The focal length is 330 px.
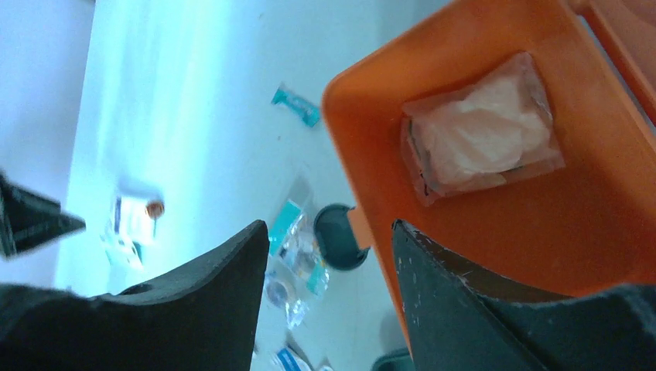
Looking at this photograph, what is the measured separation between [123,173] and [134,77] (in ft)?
0.56

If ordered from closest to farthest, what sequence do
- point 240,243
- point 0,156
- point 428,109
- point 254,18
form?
point 240,243 < point 428,109 < point 254,18 < point 0,156

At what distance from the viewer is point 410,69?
0.26 meters

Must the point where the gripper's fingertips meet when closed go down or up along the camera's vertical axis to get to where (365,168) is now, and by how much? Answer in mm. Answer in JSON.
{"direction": "up", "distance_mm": 32}

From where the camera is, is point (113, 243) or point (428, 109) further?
point (113, 243)

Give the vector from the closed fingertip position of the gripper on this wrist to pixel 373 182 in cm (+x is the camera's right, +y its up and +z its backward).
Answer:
(3.3, 2.1, -10.8)

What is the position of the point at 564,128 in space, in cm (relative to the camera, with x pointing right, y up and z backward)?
(19.2, 4.8, -27.0)

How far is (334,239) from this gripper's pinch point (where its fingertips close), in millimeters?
91

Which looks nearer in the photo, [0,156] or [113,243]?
[113,243]

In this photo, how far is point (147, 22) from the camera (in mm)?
575

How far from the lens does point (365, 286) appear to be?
0.35m

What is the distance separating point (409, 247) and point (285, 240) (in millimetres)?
292

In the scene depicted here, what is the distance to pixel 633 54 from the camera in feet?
0.58

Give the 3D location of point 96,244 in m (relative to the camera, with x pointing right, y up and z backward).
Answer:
(-0.436, -0.108, -0.613)

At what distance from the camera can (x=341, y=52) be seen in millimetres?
384

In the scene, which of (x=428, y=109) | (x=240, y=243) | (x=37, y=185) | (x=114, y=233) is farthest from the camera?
(x=37, y=185)

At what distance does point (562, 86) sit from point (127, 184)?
2.057ft

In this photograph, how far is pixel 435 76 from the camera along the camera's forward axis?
28.1cm

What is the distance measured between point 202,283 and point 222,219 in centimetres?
40.1

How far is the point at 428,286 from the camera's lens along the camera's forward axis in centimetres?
9.1

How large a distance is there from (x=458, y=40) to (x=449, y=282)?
0.22 m

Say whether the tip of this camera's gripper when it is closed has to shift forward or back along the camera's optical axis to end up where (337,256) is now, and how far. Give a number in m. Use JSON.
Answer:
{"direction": "forward", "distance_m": 0.086}

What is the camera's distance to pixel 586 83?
0.647 ft

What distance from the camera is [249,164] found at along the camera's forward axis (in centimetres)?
44.2

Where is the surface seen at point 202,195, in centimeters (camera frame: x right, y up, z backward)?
(-18.7, -1.2, -48.3)

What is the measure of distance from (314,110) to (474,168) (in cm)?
19.8

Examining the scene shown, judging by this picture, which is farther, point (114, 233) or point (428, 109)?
point (114, 233)
